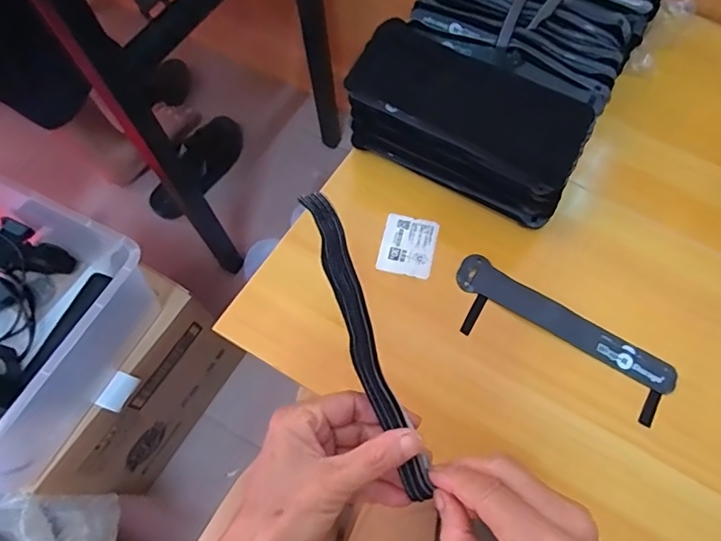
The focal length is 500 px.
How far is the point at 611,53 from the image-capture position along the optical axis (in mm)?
442

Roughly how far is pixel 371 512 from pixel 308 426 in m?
0.319

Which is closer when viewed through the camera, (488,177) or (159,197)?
(488,177)

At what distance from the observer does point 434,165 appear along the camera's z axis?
471 mm

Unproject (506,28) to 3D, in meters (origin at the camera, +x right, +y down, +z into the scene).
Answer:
(0.137, -0.225, 0.458)

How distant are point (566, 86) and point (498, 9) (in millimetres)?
102

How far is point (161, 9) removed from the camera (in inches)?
23.06

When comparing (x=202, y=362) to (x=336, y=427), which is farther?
(x=202, y=362)

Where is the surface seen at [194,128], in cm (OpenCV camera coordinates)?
(-36.1, -31.2, 115.0)

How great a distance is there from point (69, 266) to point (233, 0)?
2.394 feet

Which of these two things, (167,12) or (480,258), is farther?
(167,12)

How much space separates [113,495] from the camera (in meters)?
0.764

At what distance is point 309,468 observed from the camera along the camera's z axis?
266 mm

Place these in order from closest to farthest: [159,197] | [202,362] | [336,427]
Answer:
[336,427], [202,362], [159,197]

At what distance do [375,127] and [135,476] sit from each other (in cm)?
66.5

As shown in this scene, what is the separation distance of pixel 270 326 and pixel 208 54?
937mm

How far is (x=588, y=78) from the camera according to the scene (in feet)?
1.451

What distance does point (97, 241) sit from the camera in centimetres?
70.8

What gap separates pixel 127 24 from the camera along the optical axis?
0.577 meters

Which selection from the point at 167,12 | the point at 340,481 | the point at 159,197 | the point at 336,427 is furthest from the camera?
the point at 159,197

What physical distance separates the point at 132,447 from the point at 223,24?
0.899 metres

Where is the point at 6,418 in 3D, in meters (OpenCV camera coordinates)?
(-0.318, 0.134, 0.488)

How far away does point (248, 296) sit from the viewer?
0.457 m
